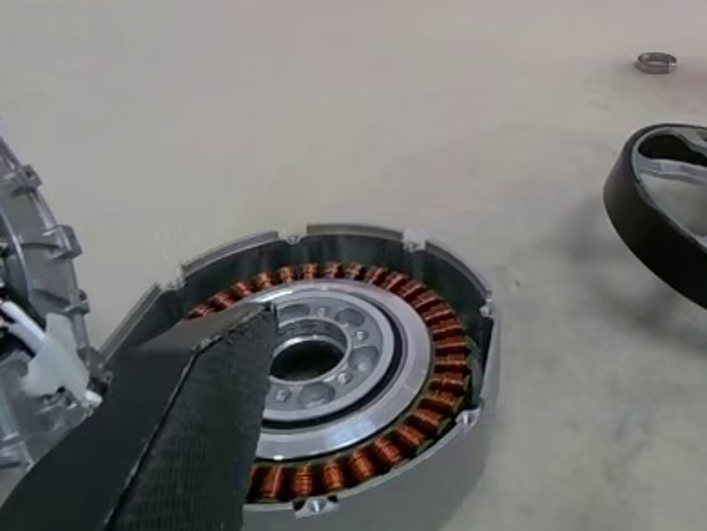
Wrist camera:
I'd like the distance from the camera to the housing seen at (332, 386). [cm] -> 14.8 cm.
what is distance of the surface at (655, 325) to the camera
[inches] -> 7.3 in.
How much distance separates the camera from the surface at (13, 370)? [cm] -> 12.3 cm.
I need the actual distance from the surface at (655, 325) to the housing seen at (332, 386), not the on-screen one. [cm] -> 9.2 cm.
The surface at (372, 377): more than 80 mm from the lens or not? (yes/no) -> Yes.
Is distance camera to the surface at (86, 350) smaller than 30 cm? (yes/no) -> Yes.
